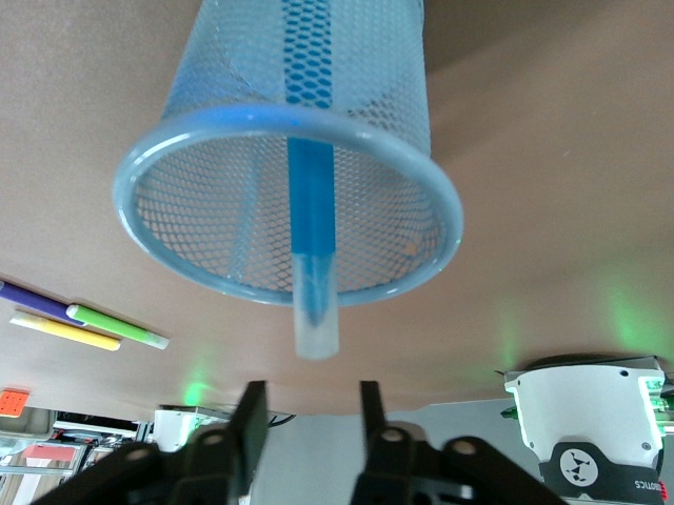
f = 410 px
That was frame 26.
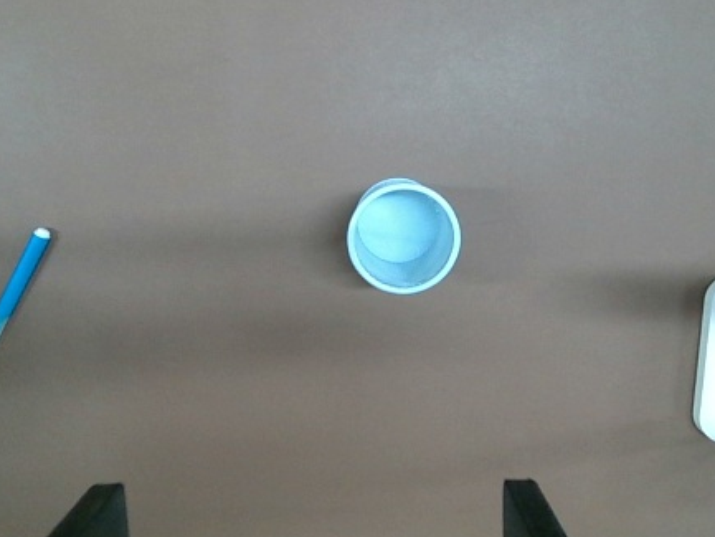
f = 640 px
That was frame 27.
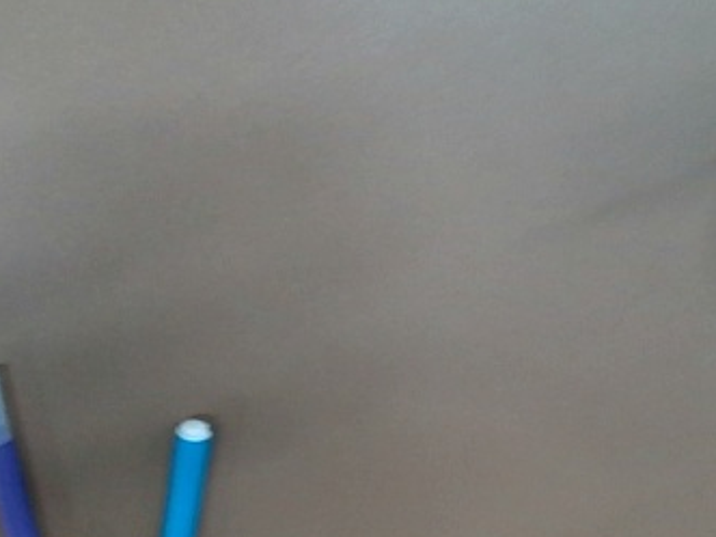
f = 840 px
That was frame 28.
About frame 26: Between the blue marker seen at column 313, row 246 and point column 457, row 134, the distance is 11.2 centimetres.
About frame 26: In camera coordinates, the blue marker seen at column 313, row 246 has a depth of 12.9 centimetres.
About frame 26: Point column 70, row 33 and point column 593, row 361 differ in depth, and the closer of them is point column 70, row 33.
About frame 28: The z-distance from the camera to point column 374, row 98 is 36.2 centimetres.
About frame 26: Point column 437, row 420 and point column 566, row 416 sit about 39.2 centimetres from each other.
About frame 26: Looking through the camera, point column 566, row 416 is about 47.2 centimetres away.
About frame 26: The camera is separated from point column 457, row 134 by 19.9 centimetres.
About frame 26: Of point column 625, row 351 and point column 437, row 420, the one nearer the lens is point column 625, row 351.
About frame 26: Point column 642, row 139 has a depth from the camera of 19.2 centimetres.
